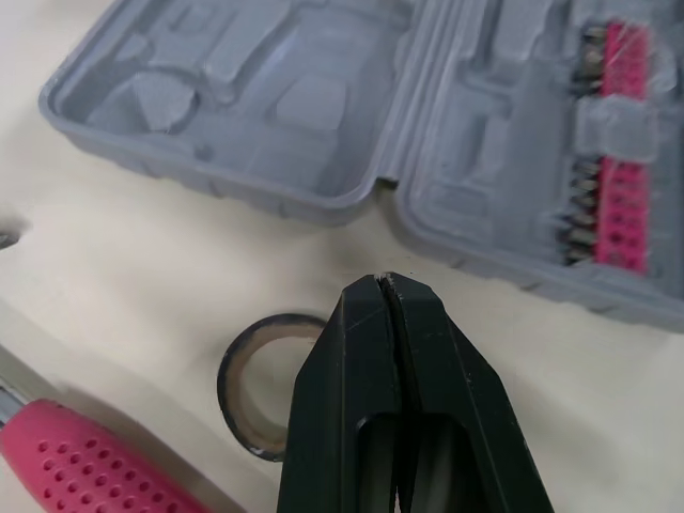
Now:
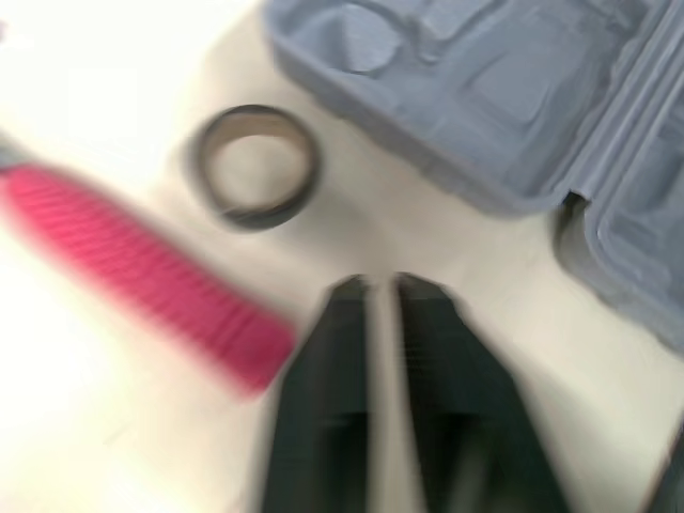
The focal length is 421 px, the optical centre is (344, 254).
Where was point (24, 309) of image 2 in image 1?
out of view
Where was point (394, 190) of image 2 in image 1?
hidden
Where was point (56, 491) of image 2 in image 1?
out of view
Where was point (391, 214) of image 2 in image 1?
hidden
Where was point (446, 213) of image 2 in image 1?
hidden
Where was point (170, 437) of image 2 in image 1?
out of view
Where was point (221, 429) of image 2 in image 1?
out of view
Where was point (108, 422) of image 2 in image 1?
out of view
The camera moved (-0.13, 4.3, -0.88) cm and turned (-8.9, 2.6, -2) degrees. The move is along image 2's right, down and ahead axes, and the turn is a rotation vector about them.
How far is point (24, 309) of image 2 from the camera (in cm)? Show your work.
Match in image 1: out of view, so can't triangulate
Estimated depth ≈ 12.4 cm
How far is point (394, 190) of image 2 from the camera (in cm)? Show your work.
Match in image 1: hidden, so can't triangulate
Estimated depth ≈ 14.9 cm
